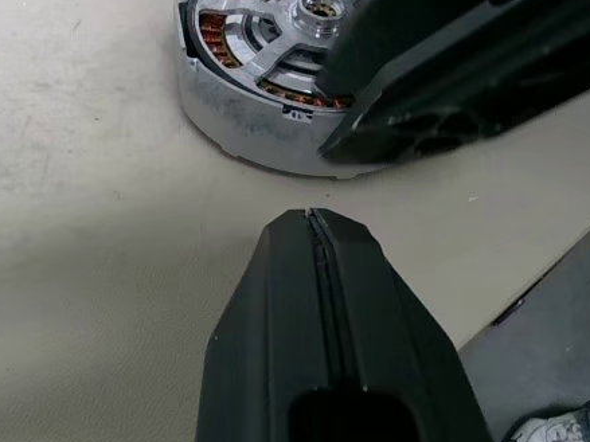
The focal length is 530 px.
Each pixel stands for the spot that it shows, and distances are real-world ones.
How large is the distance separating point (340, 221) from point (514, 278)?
0.085m

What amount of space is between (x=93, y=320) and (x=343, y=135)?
2.87 inches

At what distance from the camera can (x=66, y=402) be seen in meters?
0.111

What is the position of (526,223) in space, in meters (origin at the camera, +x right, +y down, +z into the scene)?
(0.070, 0.001, 0.165)

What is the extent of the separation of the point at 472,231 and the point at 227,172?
0.075 m

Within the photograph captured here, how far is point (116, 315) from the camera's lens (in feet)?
0.408

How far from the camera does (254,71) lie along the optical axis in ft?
0.483

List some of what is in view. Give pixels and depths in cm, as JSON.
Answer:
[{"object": "spoked rotor", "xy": [297, 8], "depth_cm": 15.9}, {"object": "motor housing", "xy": [237, 121], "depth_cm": 15.0}]

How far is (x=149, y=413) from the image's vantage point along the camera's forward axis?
0.369 feet

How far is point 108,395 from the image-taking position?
113 mm

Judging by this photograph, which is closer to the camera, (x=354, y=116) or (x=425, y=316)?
(x=425, y=316)

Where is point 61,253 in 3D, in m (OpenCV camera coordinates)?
(-0.060, 0.008, 0.132)

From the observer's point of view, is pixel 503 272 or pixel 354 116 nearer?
pixel 354 116

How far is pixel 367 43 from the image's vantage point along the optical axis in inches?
5.01

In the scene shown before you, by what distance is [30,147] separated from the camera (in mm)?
152

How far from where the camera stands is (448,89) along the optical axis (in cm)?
9.8

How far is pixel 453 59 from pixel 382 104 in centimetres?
1.6

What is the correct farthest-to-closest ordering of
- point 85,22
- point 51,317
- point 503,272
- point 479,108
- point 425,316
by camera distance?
point 85,22 > point 503,272 > point 51,317 > point 479,108 > point 425,316
